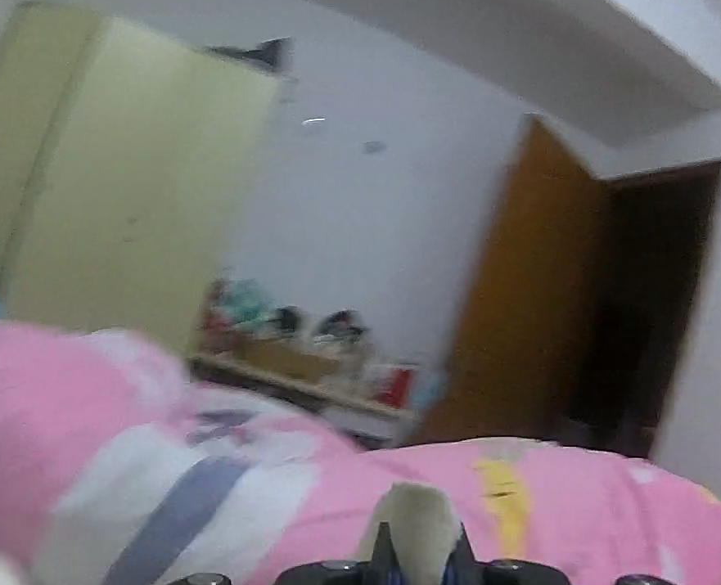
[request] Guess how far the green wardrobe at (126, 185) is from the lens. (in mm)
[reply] 1977
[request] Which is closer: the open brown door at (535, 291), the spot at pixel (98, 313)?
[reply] spot at pixel (98, 313)
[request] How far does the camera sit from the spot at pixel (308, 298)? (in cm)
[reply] 258.9
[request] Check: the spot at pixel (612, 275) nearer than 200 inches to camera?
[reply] Yes.
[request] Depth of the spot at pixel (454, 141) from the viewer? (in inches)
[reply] 109.5
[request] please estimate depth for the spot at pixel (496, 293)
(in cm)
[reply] 250.7
